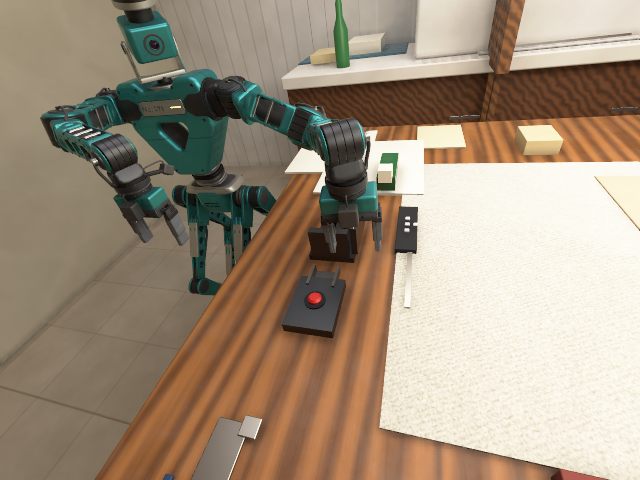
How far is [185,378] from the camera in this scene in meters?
0.548

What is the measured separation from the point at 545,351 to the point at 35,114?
8.027ft

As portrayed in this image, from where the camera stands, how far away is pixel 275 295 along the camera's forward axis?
0.673 metres

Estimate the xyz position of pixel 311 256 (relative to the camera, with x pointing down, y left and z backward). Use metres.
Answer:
(0.040, 0.021, -0.741)

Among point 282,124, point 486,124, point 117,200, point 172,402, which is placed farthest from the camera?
point 486,124

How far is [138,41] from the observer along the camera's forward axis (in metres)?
0.766

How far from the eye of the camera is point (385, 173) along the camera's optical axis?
85.9cm

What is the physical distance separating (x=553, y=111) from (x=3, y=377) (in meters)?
3.151

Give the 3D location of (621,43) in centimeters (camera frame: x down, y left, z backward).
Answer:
(-87.2, -133.8, -134.9)

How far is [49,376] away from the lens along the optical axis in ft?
4.948

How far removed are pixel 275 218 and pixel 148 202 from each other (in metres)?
0.364

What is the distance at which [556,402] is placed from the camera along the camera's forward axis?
0.435m

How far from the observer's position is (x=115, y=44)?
2110 millimetres

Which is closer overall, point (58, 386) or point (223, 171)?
point (223, 171)

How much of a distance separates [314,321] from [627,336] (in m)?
0.516

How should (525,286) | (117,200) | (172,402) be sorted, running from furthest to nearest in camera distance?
(117,200)
(525,286)
(172,402)

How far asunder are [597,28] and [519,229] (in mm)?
1405

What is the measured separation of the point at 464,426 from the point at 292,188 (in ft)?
2.660

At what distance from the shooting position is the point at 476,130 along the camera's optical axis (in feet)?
3.951

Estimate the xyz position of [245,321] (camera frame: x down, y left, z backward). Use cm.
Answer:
(16.9, 15.4, -62.9)

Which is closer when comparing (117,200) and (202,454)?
(202,454)

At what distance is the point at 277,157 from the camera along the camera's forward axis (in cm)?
300.8

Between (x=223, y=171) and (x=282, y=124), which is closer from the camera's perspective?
(x=282, y=124)
